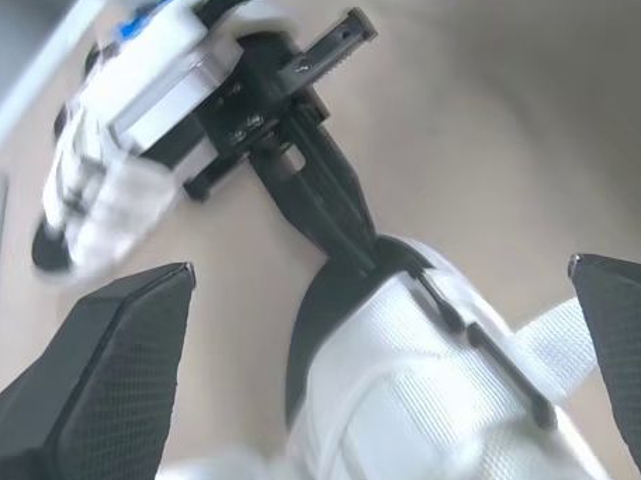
Q1. distance from camera to the surface at (374, 268), in inches?
A1. 8.3 in.

Q2. For the surface at (85, 389) and the surface at (329, 216), whose distance to the camera is larger?
A2. The surface at (329, 216), it's more distant.

Q3. Checking: how far is the surface at (118, 204) from my camera right now, in inches?
A3. It's 7.8 in away.

Q4. what is distance of the surface at (311, 51) to the camera
(Unit: inches)
A4. Depth: 7.7 in.

Q5. Measure the surface at (139, 456) to the surface at (294, 177), straight line. (Unit: inches)
A5. My estimate is 6.0 in.

Q6. Along the viewing direction, how far away is the surface at (294, 177), in inches?
A6. Its depth is about 8.6 in.

Q7. what is distance of the surface at (139, 456) to the camera
(Unit: inches)
A7. The camera is 2.9 in from the surface at (139, 456).

Q8. If you measured straight from the surface at (311, 51) to the surface at (118, 204) with a ruler, what would you get, in inches?
A8. 3.4 in

